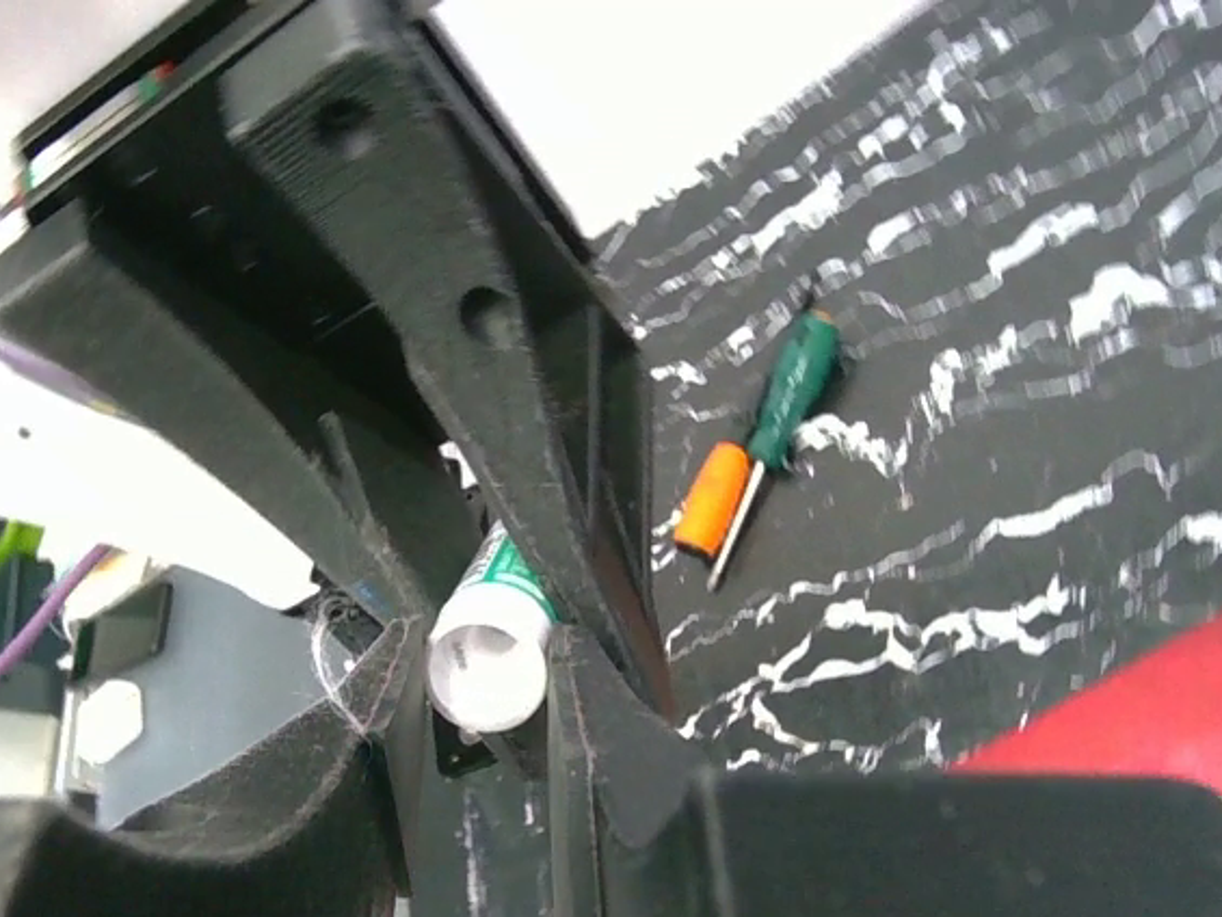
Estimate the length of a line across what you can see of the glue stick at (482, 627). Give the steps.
Real size ≈ 1.7 cm
Endpoints: (437, 622), (548, 635)
Apparent size = √((548 - 437)² + (635 - 622)²) = 112 px
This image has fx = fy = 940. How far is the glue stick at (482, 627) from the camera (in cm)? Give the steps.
Distance from the camera = focal length × real size / apparent size = 940 × 1.7 / 112 = 14.3 cm
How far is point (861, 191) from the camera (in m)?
0.556
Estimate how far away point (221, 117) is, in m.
0.128
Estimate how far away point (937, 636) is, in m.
0.435
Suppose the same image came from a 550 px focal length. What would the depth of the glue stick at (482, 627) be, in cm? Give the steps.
Distance from the camera = focal length × real size / apparent size = 550 × 1.7 / 112 = 8.3 cm
